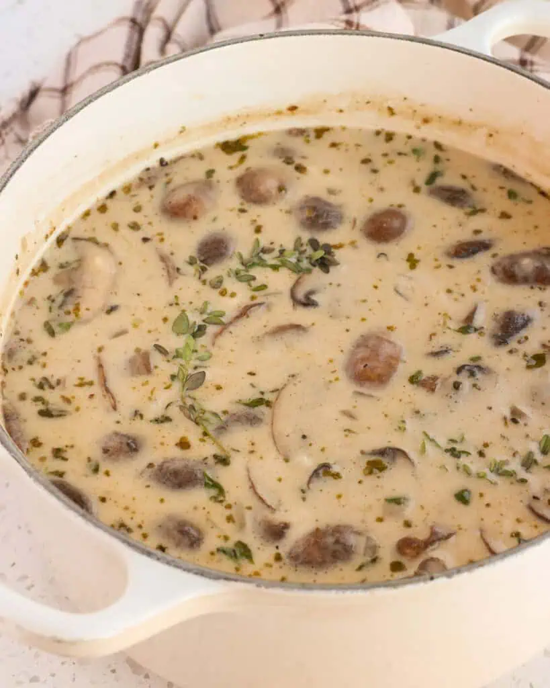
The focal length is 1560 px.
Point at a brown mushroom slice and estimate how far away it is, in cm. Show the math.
Position in the image: (88, 279)
Edges: (78, 321), (96, 240)
Size in pixels = √((96 - 78)² + (321 - 240)²) = 83 px
True size ≈ 3.4 cm
Depth = focal length × true size / size in pixels = 1560 × 3.4 / 83 = 63.9 cm
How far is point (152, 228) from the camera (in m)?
0.664
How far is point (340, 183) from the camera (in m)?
0.678
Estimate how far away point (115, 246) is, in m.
0.660
